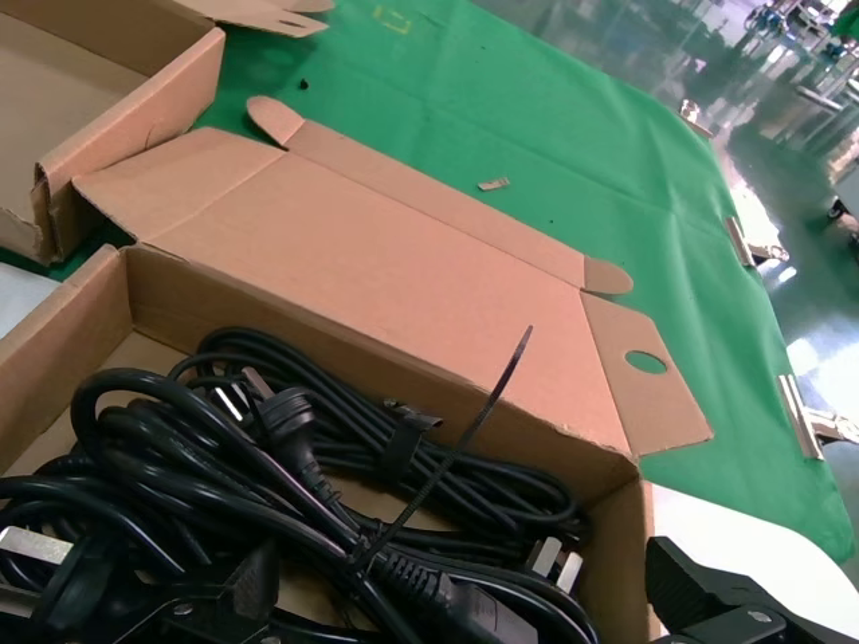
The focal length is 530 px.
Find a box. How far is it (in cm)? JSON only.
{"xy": [320, 244], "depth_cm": 27.4}
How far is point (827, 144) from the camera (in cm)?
423.3
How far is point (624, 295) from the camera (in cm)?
42.0
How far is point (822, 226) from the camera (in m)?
3.189
